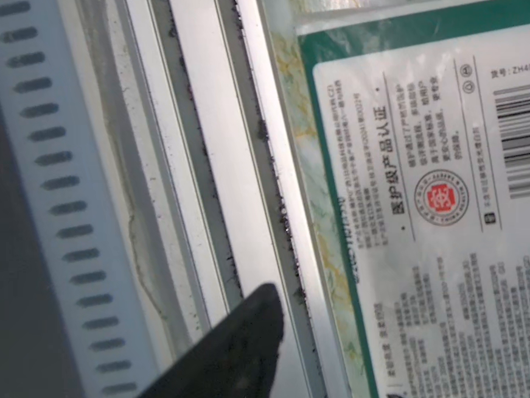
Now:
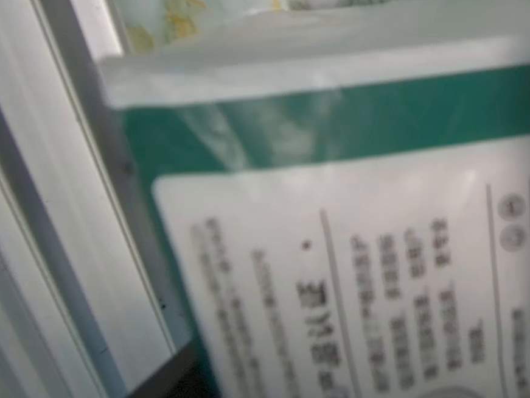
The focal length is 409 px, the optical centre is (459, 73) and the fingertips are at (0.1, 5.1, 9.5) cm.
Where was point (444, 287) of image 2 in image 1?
[438, 111]
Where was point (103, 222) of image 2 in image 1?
[243, 167]
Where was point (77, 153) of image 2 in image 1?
[233, 119]
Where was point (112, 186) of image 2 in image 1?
[251, 142]
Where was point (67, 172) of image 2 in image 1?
[225, 133]
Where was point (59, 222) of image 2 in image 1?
[216, 169]
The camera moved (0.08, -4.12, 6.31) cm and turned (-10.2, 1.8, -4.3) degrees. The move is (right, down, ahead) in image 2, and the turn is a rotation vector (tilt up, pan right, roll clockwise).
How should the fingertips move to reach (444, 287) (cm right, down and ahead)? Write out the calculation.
Same point in image 1: (438, 111)
Lens distortion: small
Without the rotation = (438, 111) rotated by (10.2, -1.8, 4.3) degrees = (425, 36)
Shift in y = 36 - 287 = -251 px
Pixels from centre = 36 - 73 = -37 px
Depth = (focal length * move down - pixels from centre * move ahead) / shift = (409 * (-4.12) - (-37) * 6.31) / (-251) = (-1685.08 - (-233.47)) / (-251) = -1451.61 / (-251) = 5.8 cm
Right of the camera = (x - centre x) * depth / focal length = (444 - 459) * 5.8 / 409 = -0.2 cm
Down from the camera = (y - centre y) * depth / focal length = (287 - 73) * 5.8 / 409 = 3.0 cm
From the fingertips = (right, down, depth) - fingertips = (-0.2, 3.0, 5.8) - (0.1, 5.1, 9.5) = (-0.3, -2.1, -3.7) cm
Between the fingers? no
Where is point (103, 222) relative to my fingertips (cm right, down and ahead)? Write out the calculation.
Same point in image 1: (243, 167)
Lens distortion: small
Without the rotation = (243, 167) rotated by (10.2, -1.8, 4.3) degrees = (227, 77)
Shift in y = 77 - 222 = -145 px
Pixels from centre = 77 - 73 = 4 px
Depth = (focal length * move down - pixels from centre * move ahead) / shift = (409 * (-4.12) - 4 * 6.31) / (-145) = (-1685.08 - 25.24) / (-145) = -1710.32 / (-145) = 11.8 cm
Right of the camera ~ -10.3 cm
Down from the camera ~ 4.1 cm
From the fingertips = (right, down, depth) - fingertips = (-10.3, 4.1, 11.8) - (0.1, 5.1, 9.5) = (-10.4, -1.0, 2.3) cm
Between the fingers? no
